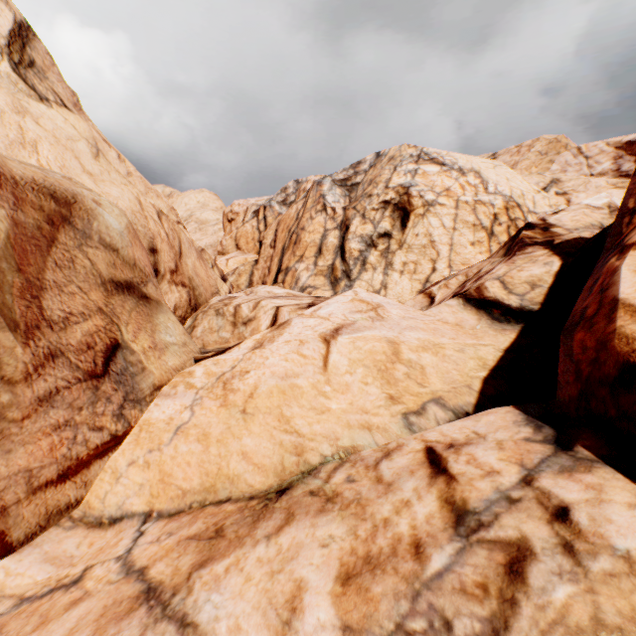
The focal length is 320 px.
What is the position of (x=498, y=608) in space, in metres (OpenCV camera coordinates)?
(1.40, 2.25, 2.46)

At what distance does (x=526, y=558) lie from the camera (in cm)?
258

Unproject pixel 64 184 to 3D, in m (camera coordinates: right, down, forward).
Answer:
(-5.28, -2.78, 6.61)

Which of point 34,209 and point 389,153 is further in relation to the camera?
point 389,153

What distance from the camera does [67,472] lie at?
17.3ft

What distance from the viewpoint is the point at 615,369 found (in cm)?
332

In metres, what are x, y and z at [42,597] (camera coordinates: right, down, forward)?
(-3.63, 3.68, 4.19)

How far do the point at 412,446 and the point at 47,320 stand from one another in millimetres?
6050

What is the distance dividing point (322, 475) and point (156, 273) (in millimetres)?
8353

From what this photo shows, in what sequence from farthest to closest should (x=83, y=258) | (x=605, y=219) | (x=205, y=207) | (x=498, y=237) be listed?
(x=205, y=207) → (x=498, y=237) → (x=605, y=219) → (x=83, y=258)

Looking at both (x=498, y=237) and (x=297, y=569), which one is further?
(x=498, y=237)

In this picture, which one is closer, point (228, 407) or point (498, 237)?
point (228, 407)

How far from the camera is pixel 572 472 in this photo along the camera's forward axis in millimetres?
3199

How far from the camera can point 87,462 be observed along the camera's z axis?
5562mm

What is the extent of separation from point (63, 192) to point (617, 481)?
9647mm

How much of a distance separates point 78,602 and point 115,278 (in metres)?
5.80

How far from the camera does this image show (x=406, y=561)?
2.95 m

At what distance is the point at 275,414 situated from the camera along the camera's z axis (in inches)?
236

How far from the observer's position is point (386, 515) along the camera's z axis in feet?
11.8

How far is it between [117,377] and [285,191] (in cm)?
3599

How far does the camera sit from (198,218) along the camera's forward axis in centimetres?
4688

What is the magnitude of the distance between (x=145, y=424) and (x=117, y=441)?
1.74 feet

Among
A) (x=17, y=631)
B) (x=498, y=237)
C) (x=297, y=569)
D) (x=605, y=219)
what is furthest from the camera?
(x=498, y=237)
